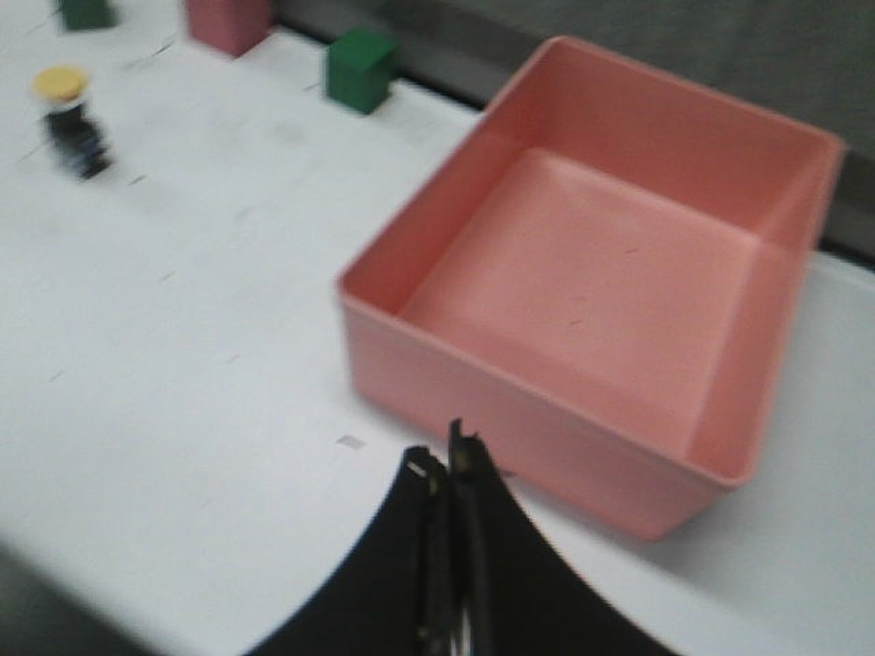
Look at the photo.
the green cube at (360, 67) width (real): 2.4 inches.
